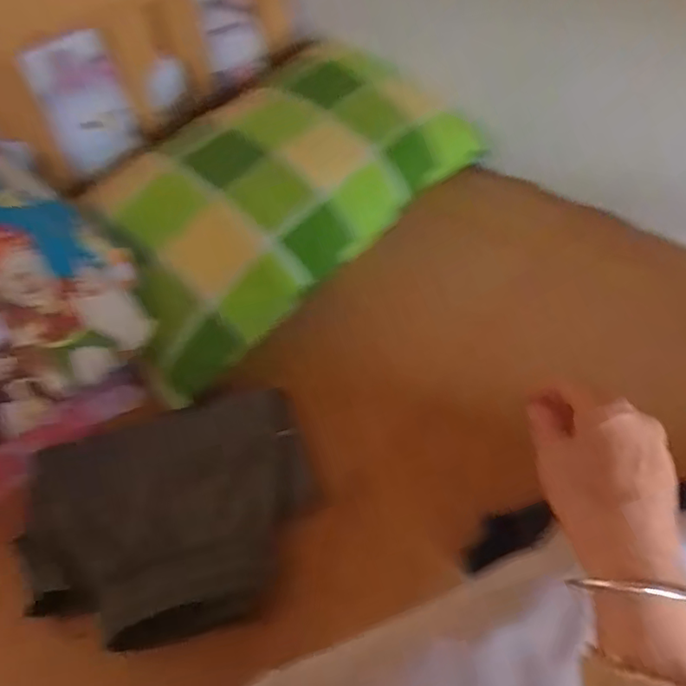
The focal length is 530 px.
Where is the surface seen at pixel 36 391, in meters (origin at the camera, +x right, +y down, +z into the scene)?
(-0.348, 0.056, 0.606)

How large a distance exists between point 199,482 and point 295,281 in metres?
0.293

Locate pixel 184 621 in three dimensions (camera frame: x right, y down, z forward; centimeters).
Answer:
(-15.3, 26.7, 51.3)

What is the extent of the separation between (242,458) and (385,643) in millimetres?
300

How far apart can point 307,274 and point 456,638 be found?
512mm

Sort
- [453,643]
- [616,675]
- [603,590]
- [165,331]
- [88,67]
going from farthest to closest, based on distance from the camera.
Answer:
1. [88,67]
2. [165,331]
3. [453,643]
4. [603,590]
5. [616,675]

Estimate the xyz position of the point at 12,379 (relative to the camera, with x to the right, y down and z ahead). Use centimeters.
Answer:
(-36.5, 4.1, 58.9)

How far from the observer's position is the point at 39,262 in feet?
2.038

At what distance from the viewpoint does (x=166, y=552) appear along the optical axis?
547 mm

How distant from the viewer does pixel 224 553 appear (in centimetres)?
55.0

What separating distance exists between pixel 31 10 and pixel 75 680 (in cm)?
77.8

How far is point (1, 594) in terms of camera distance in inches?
22.15

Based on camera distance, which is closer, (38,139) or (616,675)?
(616,675)

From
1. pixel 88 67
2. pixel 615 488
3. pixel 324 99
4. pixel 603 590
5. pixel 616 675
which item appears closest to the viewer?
pixel 616 675

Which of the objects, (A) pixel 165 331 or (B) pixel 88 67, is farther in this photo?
(B) pixel 88 67

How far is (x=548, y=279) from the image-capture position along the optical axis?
40.70 inches

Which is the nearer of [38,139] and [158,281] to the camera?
[158,281]

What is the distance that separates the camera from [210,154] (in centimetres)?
81.5

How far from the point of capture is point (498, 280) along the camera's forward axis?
1.022m

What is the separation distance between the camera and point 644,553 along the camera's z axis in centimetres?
23.7

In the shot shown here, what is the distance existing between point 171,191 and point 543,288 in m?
0.717

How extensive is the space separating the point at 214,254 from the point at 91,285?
0.161 meters

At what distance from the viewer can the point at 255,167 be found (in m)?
0.799
